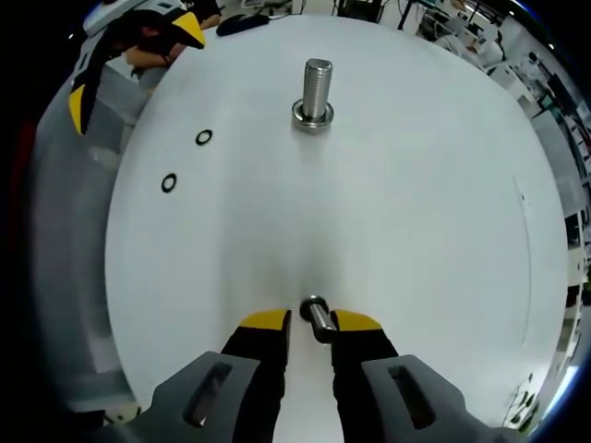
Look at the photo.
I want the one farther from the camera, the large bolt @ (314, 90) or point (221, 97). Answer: Point (221, 97).
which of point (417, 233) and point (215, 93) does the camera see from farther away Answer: Point (215, 93).
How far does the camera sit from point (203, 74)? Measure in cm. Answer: 18.4 cm.
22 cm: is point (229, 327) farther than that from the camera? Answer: No.
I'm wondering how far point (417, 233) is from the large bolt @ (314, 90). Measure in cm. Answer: 13.8 cm.
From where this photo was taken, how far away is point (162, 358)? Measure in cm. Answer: 11.2 cm.
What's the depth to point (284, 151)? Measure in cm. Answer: 15.5 cm.
